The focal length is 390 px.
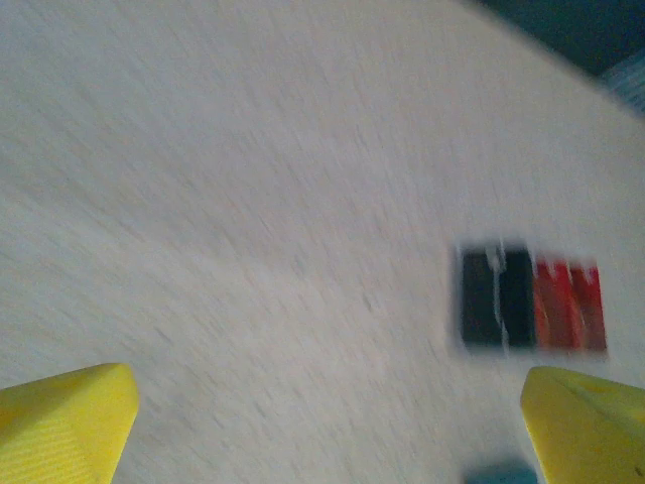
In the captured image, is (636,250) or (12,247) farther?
(636,250)

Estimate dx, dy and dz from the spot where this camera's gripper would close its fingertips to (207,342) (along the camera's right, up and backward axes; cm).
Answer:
(-7.7, -3.2, -16.4)

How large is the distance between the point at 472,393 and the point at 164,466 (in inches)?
9.88

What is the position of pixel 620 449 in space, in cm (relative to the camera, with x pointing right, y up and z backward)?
(4.9, -3.4, -6.4)

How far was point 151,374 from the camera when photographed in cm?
23.8

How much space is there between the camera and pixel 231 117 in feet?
1.011

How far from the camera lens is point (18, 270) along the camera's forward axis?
0.728 ft

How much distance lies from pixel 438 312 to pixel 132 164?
0.273 metres

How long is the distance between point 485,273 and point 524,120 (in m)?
0.253

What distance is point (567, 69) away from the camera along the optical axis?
578mm

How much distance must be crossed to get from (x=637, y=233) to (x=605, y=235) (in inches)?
3.20

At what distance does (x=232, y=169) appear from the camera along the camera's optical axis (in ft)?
0.974

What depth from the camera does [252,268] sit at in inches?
11.16

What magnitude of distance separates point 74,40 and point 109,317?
7.61 inches

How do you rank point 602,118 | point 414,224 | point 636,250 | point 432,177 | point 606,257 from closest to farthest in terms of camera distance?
point 414,224 → point 432,177 → point 606,257 → point 636,250 → point 602,118

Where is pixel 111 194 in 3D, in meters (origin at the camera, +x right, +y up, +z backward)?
(-0.138, 0.031, -0.254)

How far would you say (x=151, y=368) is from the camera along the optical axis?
9.40 inches

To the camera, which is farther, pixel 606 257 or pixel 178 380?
pixel 606 257

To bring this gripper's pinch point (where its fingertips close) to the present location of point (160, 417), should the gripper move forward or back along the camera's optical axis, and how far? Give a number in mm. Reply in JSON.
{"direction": "forward", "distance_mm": 141}

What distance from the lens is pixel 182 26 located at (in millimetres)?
310

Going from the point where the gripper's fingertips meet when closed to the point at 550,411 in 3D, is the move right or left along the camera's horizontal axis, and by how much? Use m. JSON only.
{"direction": "right", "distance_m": 0.047}

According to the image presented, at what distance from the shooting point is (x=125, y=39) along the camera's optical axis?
28.6cm

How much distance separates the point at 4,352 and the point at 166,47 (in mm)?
233

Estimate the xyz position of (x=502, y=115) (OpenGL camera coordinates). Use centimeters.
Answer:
(21.7, 15.2, -47.1)

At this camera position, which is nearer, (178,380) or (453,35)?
(178,380)

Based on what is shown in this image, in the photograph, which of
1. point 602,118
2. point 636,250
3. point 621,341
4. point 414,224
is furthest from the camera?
point 602,118

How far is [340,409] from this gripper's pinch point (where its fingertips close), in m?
0.211
